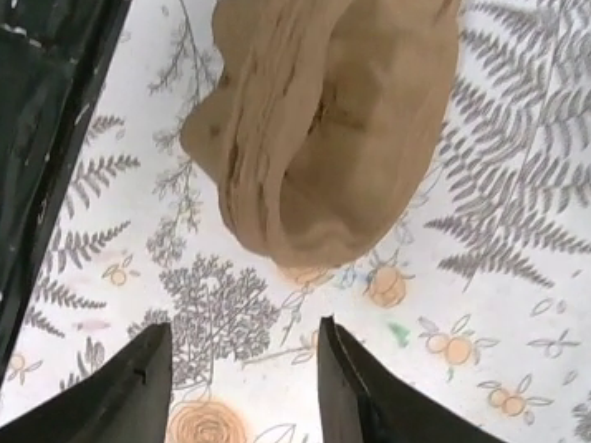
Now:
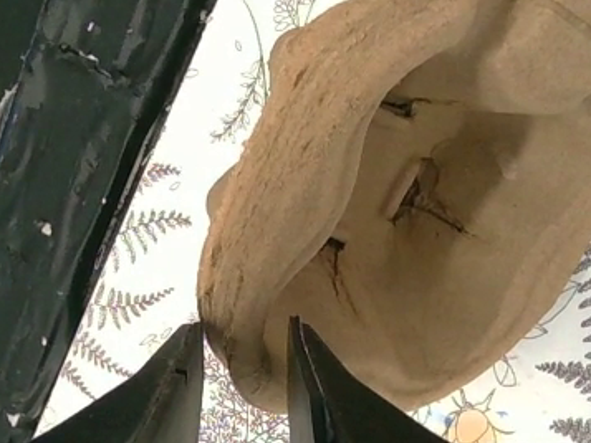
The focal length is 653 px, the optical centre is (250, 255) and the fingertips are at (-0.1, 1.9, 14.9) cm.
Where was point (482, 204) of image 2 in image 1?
[371, 107]
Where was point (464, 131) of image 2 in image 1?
[347, 54]
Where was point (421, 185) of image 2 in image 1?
[324, 102]
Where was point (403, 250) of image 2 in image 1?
[320, 152]
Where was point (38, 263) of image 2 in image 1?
out of view
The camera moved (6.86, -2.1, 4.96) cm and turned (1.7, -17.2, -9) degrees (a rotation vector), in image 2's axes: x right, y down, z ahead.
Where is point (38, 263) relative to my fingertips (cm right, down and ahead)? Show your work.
Same point in image 1: out of view, so can't triangulate
Estimated depth ~ 29.7 cm
Right of the camera = (x - centre x) * depth / focal length = (38 - 250) * 29.7 / 653 = -9.6 cm
Down from the camera = (y - centre y) * depth / focal length = (263 - 255) * 29.7 / 653 = 0.4 cm
From the fingertips = (right, down, depth) - fingertips = (-9.6, 0.4, 29.7) - (-0.1, 1.9, 14.9) = (-9.5, -1.5, 14.8) cm
Between the fingers? no
